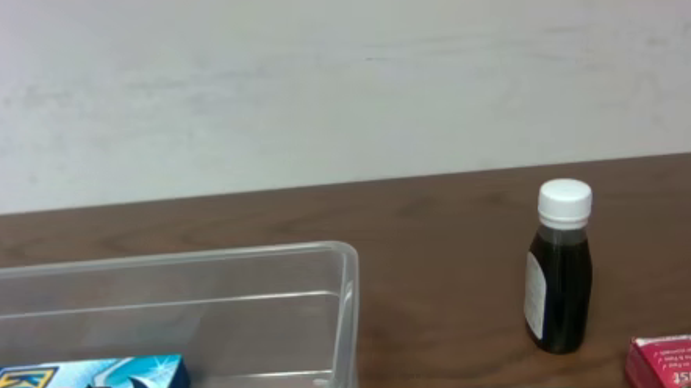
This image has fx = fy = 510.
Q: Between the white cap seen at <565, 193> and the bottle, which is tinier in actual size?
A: the white cap
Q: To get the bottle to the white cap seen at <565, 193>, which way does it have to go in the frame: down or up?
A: up
